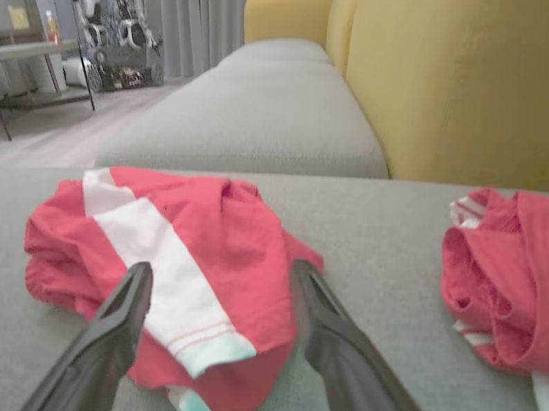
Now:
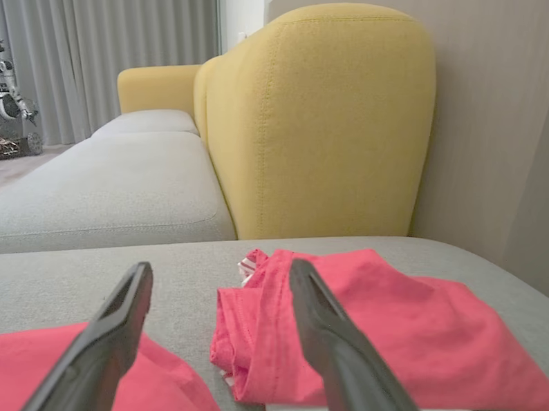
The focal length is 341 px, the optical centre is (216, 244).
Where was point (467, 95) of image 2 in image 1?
out of view
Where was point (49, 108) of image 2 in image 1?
[172, 39]
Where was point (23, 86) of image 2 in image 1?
[150, 14]
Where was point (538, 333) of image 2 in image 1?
out of view
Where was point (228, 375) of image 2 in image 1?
[474, 331]
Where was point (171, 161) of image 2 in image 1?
[313, 91]
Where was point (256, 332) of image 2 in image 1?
[531, 285]
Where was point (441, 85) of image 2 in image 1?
out of view
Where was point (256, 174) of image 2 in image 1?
[443, 104]
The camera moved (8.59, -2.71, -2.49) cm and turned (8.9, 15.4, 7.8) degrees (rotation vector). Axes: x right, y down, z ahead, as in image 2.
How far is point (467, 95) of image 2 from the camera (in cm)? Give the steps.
In image 1: out of view, so can't triangulate
Estimated depth ≈ 50.4 cm
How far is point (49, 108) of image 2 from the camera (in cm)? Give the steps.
In image 1: (172, 39)
Lens distortion: small
Without the rotation = (172, 39) rotated by (-8.9, -15.4, -7.8) degrees = (56, 106)
Parallax in x = 56 - 49 = 7 px, too small to triangulate
Estimated depth ≈ 347.9 cm
